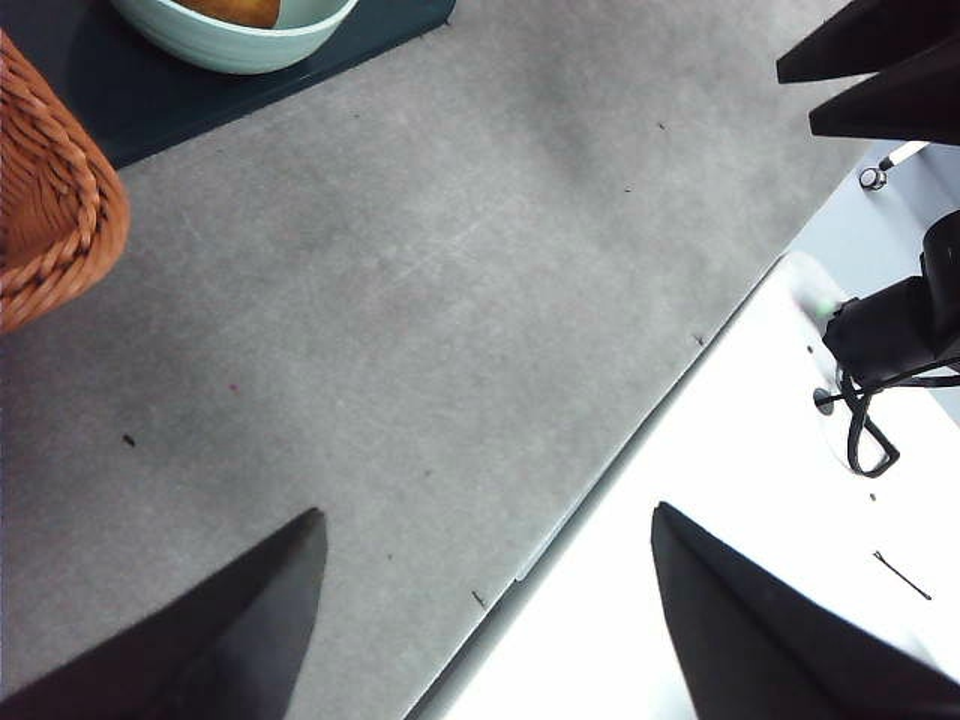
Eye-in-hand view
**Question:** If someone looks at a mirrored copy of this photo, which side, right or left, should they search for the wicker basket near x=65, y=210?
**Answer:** Right

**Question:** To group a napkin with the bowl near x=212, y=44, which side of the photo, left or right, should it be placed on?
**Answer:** Left

